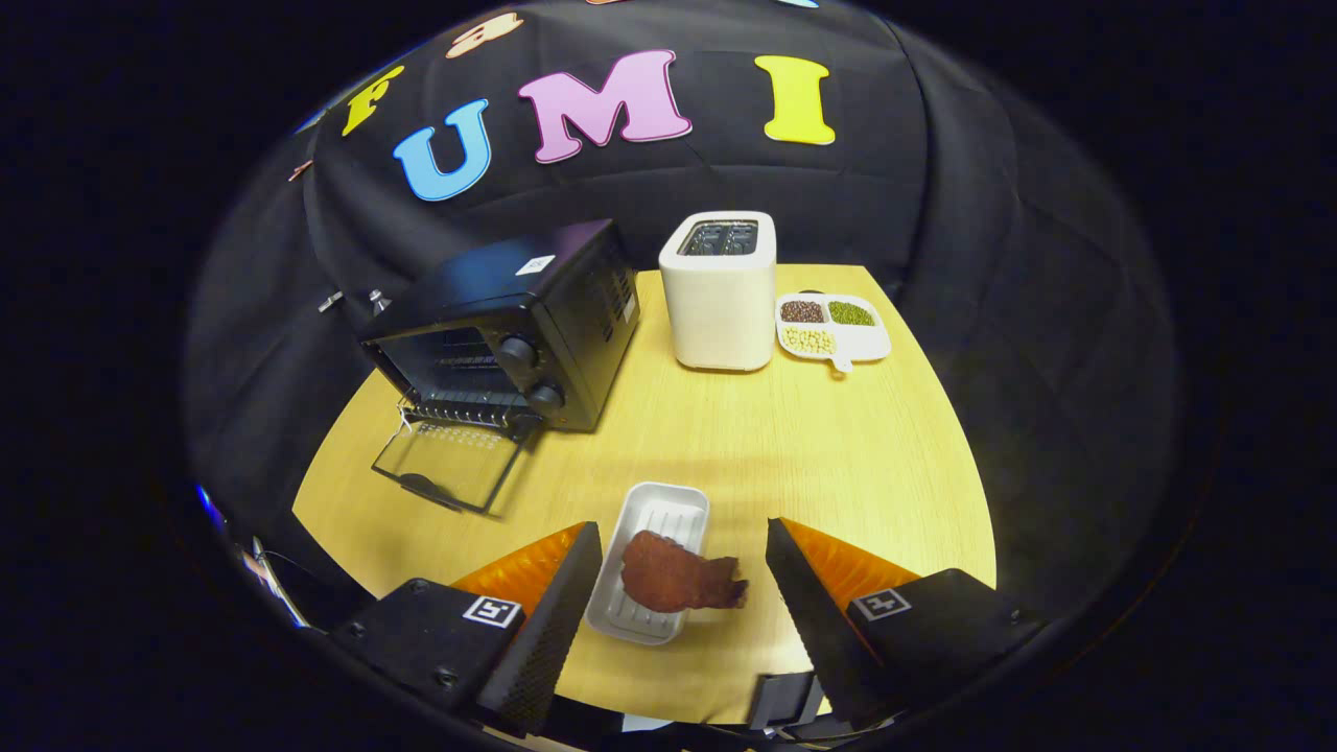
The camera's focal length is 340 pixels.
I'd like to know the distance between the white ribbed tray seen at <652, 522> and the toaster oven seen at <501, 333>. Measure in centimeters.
22.9 centimeters
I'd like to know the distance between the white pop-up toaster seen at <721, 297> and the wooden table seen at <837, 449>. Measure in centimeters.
20.9 centimeters
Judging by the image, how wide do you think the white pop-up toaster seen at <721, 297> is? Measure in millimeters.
116 millimeters
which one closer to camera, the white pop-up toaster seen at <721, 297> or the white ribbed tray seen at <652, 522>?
the white ribbed tray
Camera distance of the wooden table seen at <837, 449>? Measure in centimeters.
30.4 centimeters
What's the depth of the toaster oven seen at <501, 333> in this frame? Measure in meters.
0.270 meters
